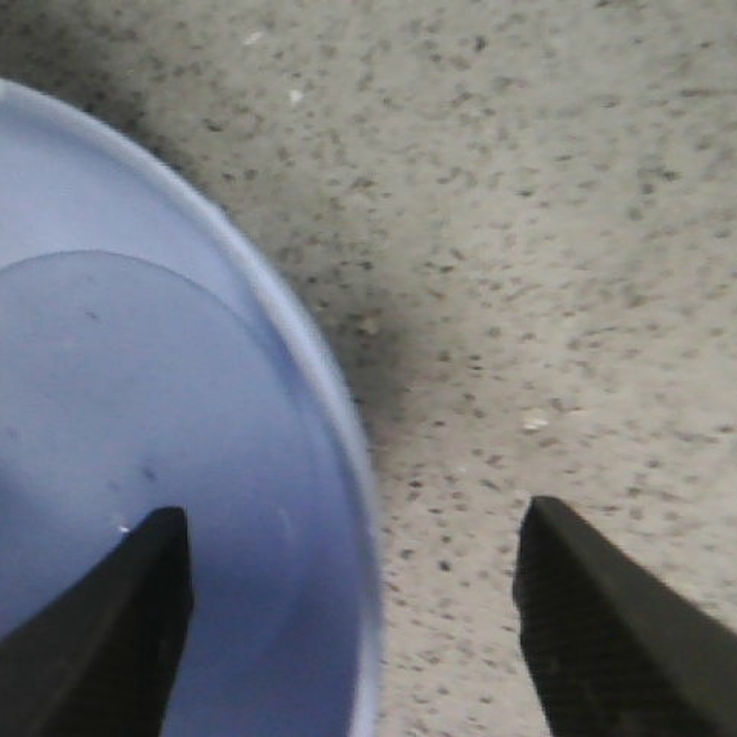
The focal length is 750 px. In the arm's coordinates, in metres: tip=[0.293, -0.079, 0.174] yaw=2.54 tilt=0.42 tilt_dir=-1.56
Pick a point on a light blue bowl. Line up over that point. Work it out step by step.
Light blue bowl: pixel (34, 399)
Where the gripper would land: (364, 556)
Gap right in the picture ~ -0.091 m
Gap up in the picture ~ 0.023 m
Picture right, in the arm's axes = (cos(yaw), sin(yaw)) = (cos(2.54), sin(2.54)) = (-0.824, 0.566)
Picture up, in the arm's axes = (-sin(yaw), cos(yaw)) = (-0.566, -0.824)
Move = gap right * picture right + gap up * picture up = -0.091 * (-0.824, 0.566) + 0.023 * (-0.566, -0.824) = (0.062, -0.070) m
Goal = tip + move = (0.293, -0.079) + (0.062, -0.070) = (0.355, -0.149) m
Length of the move = sqrt(0.062**2 + (-0.070)**2) = 0.094 m
Lined up to begin with (within 0.02 m)? 0.094 >= 0.02, so no
